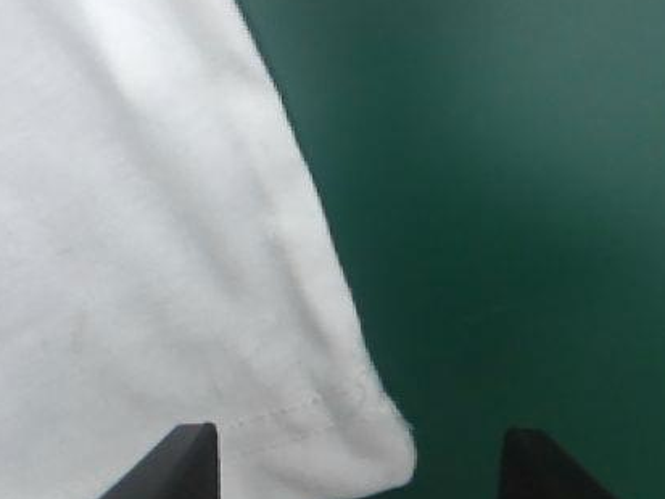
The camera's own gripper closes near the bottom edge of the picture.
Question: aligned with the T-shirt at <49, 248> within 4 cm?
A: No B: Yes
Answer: A

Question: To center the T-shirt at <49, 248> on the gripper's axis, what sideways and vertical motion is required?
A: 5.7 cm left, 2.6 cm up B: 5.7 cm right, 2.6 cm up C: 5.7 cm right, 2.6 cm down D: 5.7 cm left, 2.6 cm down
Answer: A

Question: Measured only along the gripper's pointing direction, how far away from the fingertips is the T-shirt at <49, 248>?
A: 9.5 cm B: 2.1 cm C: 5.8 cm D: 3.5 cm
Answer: D

